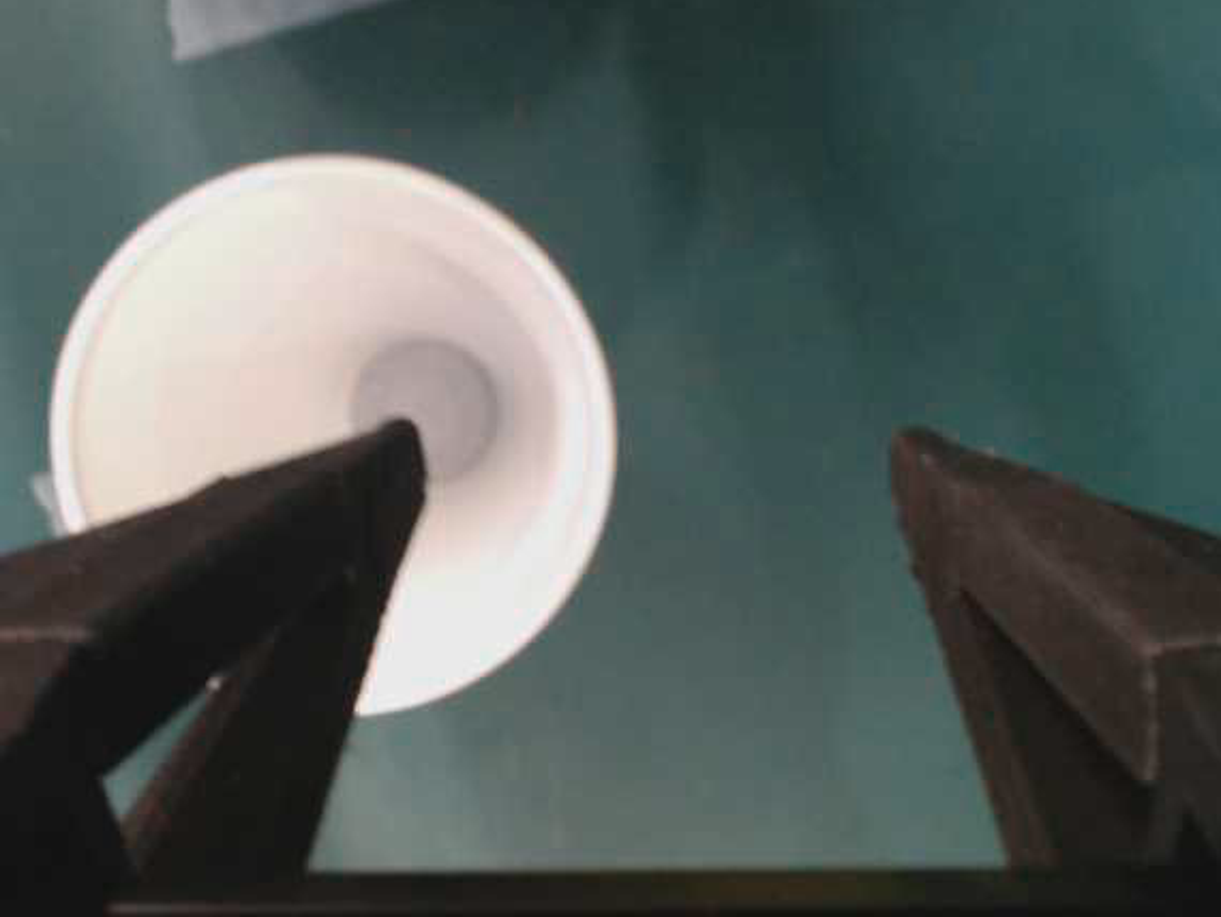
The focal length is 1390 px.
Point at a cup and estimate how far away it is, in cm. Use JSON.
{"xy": [322, 406], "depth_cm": 26.8}
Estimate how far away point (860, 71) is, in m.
0.276
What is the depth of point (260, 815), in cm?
12.3
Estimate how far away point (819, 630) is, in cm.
28.2
